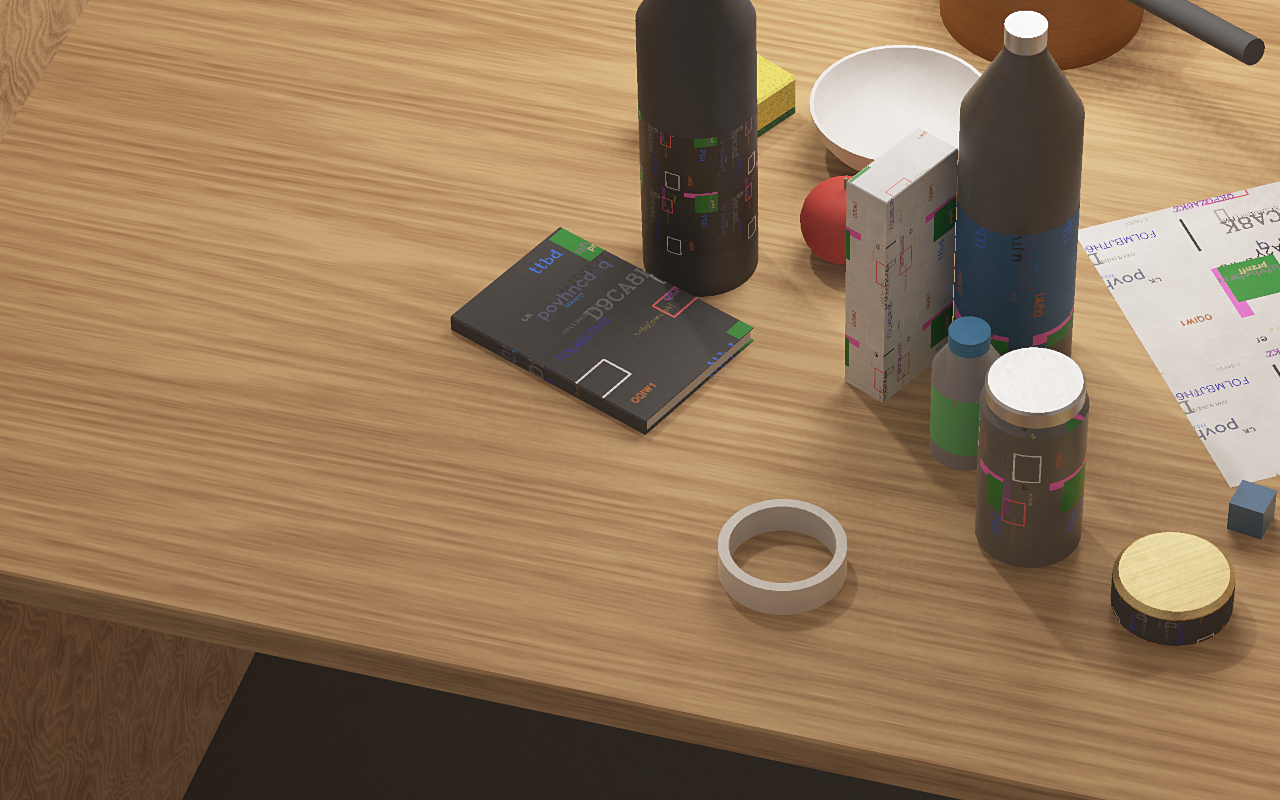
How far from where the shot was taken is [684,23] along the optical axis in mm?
3172

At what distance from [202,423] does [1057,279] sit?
63.3 cm

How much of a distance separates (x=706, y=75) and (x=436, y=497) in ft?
1.184

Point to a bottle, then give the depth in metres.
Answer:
(959,392), 3.142 metres

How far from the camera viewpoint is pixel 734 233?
3.305 m

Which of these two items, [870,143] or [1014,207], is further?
[870,143]

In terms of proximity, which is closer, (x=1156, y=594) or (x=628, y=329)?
(x=1156, y=594)

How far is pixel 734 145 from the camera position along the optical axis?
3247 millimetres

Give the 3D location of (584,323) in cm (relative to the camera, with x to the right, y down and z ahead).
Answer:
(-4.1, -5.7, 329.9)

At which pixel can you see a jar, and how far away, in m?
(1031, 458), 3.039 m

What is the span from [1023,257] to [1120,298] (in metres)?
0.188

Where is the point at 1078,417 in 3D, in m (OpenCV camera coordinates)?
(0.301, 0.012, 3.037)

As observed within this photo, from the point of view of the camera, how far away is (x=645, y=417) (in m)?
3.223

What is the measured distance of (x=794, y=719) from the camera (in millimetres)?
3022

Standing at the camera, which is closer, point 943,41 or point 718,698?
point 718,698

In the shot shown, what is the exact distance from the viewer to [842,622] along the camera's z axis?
3.087 meters

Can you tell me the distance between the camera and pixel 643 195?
3.308 m

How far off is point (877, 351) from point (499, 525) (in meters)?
0.305

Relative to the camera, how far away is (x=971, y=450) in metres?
3.180
